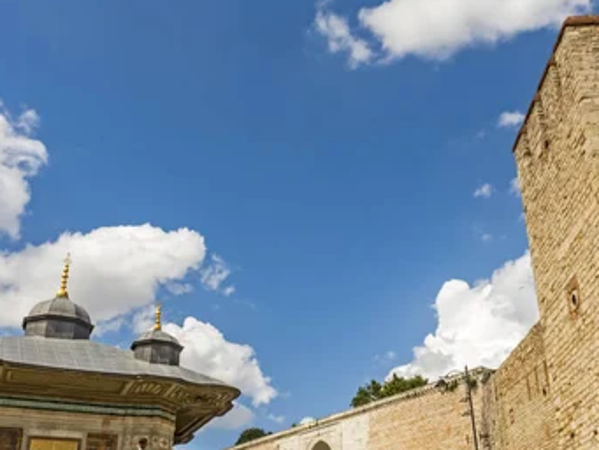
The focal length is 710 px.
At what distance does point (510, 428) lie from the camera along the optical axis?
711 inches

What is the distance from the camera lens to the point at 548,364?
1266 cm

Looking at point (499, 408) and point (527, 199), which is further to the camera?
point (499, 408)

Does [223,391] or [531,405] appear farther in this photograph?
[223,391]

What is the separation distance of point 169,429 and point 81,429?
2.57 meters

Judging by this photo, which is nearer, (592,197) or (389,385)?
(592,197)

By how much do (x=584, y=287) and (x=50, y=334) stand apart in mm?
18611

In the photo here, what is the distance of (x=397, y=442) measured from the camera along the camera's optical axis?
2666cm

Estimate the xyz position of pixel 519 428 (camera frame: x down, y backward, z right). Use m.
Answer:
(5.07, -17.28, 5.49)

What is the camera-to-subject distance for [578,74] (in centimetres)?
1118

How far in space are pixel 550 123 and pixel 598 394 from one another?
4.87 meters

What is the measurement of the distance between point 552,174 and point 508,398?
7.94 meters

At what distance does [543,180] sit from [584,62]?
7.90 feet

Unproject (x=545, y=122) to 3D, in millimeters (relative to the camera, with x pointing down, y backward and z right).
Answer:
(-1861, -12777, 4472)

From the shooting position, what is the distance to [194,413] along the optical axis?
22.9 metres

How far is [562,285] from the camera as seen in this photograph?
38.7 ft

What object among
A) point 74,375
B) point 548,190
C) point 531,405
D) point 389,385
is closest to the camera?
point 548,190

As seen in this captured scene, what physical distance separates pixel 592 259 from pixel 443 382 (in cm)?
1473

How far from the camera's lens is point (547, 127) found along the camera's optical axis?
12679 mm

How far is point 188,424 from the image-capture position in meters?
24.0

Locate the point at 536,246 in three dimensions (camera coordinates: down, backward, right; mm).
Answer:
(419, -13188, 4481)

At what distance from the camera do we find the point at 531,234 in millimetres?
13480

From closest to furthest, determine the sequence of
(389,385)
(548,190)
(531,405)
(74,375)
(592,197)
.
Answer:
(592,197), (548,190), (531,405), (74,375), (389,385)
